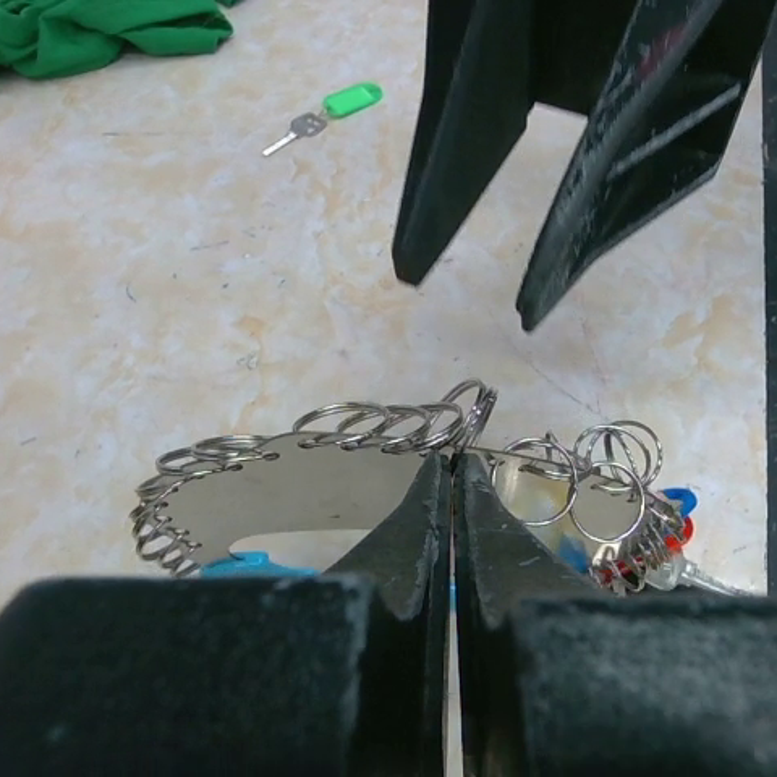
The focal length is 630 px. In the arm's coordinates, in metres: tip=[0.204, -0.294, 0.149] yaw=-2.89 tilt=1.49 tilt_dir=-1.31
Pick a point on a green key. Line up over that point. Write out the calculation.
Green key: at (355, 97)
Where the gripper would land: (497, 627)
Error right in the picture ≈ -0.091 m
Error up in the picture ≈ 0.378 m
Picture right, in the arm's axes = (cos(yaw), sin(yaw)) = (cos(-2.89), sin(-2.89)) = (-0.969, -0.249)
Picture up, in the arm's axes = (-sin(yaw), cos(yaw)) = (0.249, -0.969)
Move = error right × picture right + error up × picture up = -0.091 × (-0.969, -0.249) + 0.378 × (0.249, -0.969) = (0.182, -0.344) m
New position = tip + move = (0.204, -0.294) + (0.182, -0.344) = (0.386, -0.638) m
Length of the move = √(0.182² + (-0.344)²) = 0.389 m
Lined up already (within 0.02 m)? 0.389 ≥ 0.02, so no
